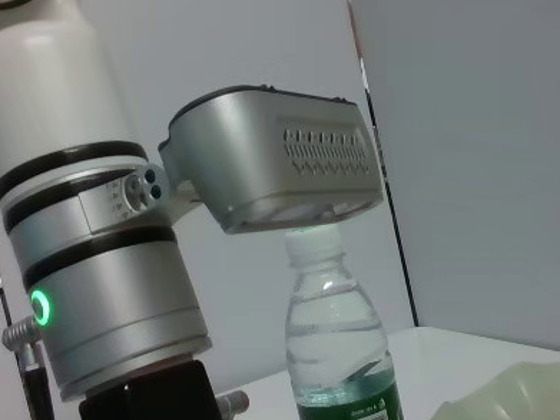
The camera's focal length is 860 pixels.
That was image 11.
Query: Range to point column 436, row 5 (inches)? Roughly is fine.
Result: 32in
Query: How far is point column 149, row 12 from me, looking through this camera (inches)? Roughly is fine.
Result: 34in
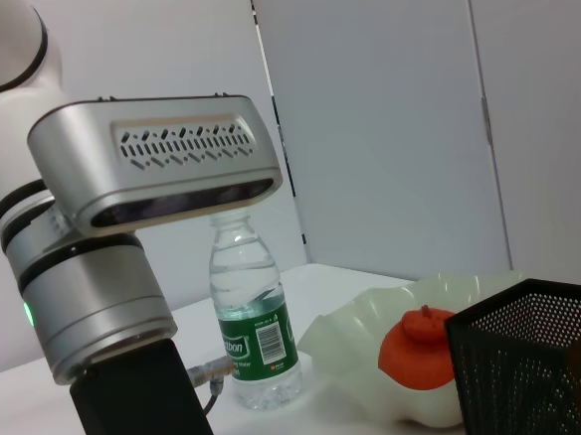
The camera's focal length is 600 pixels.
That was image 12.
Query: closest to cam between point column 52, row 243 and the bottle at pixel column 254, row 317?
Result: Point column 52, row 243
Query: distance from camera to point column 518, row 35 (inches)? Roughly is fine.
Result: 22in
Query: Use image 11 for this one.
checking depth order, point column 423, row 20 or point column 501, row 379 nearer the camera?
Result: Point column 501, row 379
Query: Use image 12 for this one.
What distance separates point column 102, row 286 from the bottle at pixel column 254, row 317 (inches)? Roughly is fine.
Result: 9in
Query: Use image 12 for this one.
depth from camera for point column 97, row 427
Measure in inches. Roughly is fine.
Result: 10in
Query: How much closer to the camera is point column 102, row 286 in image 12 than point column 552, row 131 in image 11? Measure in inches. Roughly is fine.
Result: 17in
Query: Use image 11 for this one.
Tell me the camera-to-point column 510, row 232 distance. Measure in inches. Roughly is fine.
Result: 31in
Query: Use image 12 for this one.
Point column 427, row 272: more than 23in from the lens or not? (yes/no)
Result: Yes
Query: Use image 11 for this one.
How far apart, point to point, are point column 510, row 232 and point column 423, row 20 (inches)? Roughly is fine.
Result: 9in
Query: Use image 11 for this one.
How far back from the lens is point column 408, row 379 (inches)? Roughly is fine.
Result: 31in
